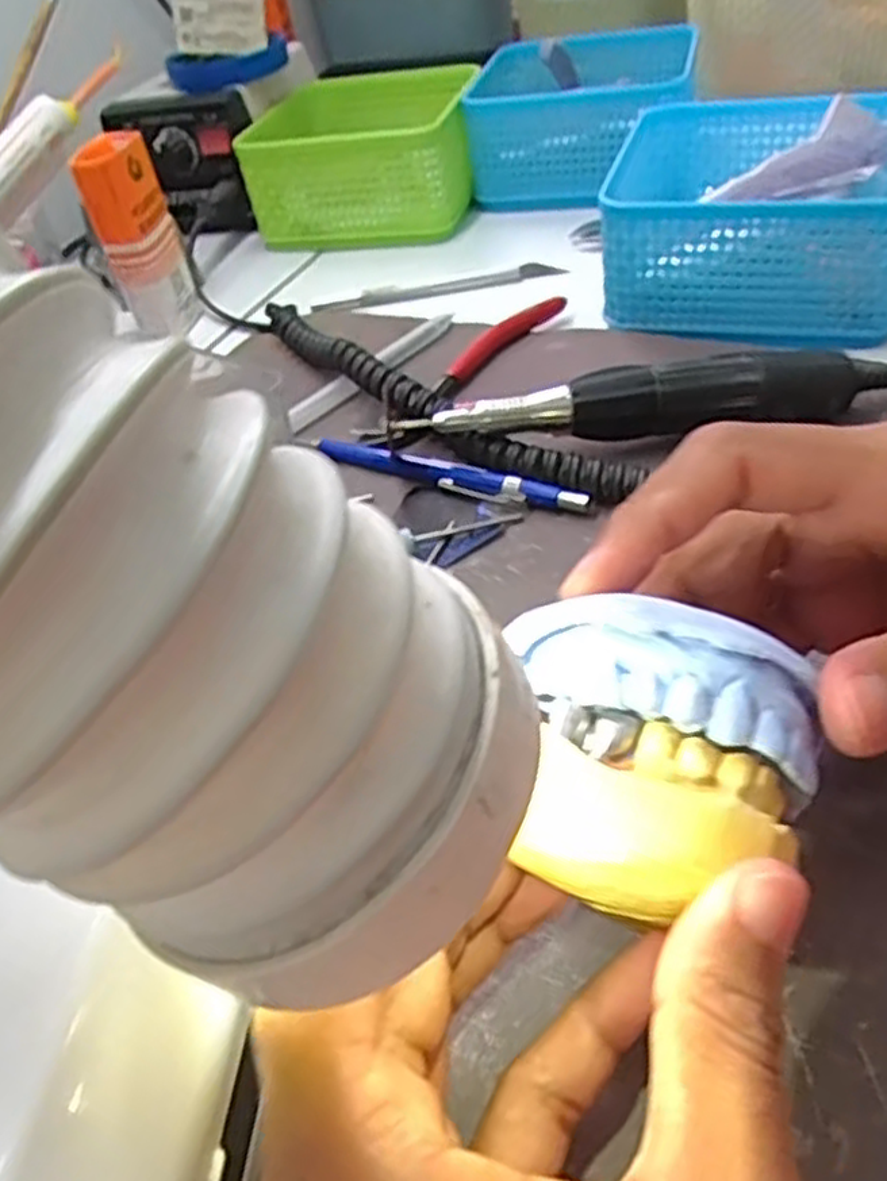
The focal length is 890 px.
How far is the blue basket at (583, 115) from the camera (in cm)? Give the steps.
Endpoints: (463, 98), (693, 97)
Actual size: about 14.4 cm
Size in pixels = sqrt((693 - 463)^2 + (98 - 97)^2) = 230 px
Depth = focal length * actual size / size in pixels = 890 * 14.4 / 230 = 55.7 cm
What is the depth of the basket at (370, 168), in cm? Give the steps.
Endpoints: (236, 157), (470, 157)
Actual size: about 14.9 cm
Size in pixels = 470 - 236 = 234 px
Depth = focal length * actual size / size in pixels = 890 * 14.9 / 234 = 56.7 cm
